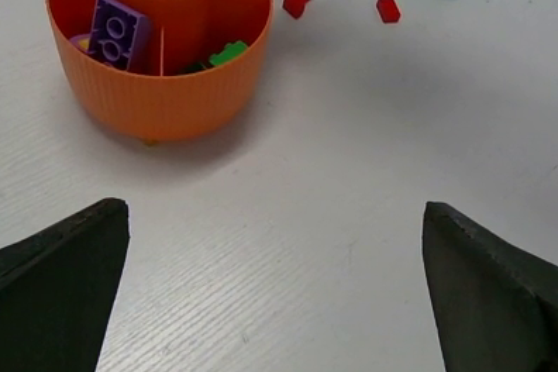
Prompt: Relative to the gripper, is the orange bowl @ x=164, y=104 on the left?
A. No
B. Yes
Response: B

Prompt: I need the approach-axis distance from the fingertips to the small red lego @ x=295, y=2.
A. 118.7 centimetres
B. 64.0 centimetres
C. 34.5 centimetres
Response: C

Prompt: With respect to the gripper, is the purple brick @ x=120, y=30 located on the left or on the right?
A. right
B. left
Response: B

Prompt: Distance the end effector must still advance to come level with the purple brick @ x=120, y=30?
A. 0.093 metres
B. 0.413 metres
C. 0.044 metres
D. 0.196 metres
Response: D

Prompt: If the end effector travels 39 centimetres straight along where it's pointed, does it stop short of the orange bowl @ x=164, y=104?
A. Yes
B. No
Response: B

